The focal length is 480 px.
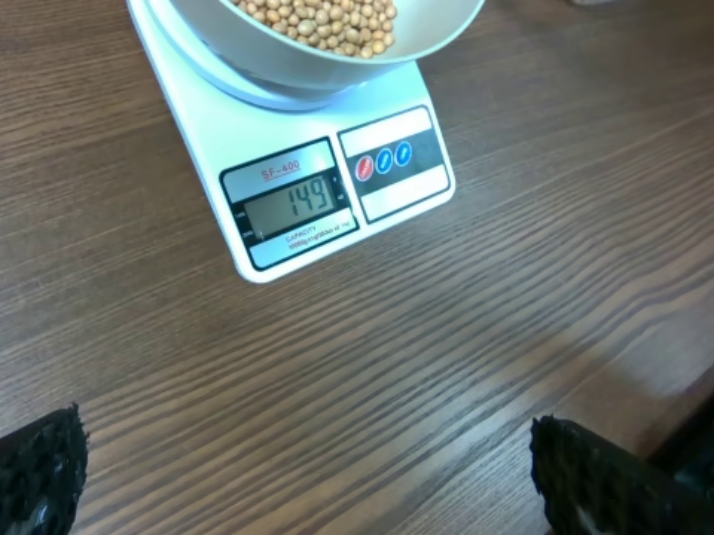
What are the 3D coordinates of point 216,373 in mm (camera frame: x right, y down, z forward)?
(-74, 56, 250)

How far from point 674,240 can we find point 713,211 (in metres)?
0.065

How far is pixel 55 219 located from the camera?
223 millimetres

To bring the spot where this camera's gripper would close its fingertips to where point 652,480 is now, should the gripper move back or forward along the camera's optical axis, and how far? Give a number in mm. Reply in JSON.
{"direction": "back", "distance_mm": 23}

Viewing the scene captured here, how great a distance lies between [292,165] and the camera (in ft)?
0.845

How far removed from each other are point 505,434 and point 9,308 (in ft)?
0.989

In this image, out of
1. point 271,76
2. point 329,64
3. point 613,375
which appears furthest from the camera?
point 613,375

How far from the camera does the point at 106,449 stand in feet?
0.732

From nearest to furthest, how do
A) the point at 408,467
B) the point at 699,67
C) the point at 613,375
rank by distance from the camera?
the point at 408,467, the point at 613,375, the point at 699,67

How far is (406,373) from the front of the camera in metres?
0.302

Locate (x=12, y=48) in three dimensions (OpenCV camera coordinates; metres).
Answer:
(-0.168, -0.107, 0.221)

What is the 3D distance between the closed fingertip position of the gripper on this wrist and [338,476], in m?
0.200

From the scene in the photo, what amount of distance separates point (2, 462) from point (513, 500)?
0.331m

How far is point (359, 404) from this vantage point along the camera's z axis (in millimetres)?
285

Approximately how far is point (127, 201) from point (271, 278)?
0.084 meters

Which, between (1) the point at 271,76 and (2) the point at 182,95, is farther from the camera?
(2) the point at 182,95

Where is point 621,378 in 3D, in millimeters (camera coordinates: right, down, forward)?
(203, 86, 386)

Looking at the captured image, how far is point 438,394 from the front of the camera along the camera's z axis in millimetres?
311

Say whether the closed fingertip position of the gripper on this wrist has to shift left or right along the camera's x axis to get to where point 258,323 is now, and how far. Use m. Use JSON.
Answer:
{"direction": "left", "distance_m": 0.046}

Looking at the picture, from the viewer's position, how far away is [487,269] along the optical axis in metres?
0.338

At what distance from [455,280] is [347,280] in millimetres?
79

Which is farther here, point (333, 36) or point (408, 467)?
point (408, 467)

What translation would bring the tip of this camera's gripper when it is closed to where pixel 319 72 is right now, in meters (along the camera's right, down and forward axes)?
(-0.008, -0.115, 0.105)

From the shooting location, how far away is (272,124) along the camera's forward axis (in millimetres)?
253

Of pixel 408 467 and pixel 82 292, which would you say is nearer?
pixel 82 292

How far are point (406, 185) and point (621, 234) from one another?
21.2 centimetres

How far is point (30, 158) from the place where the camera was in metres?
0.220
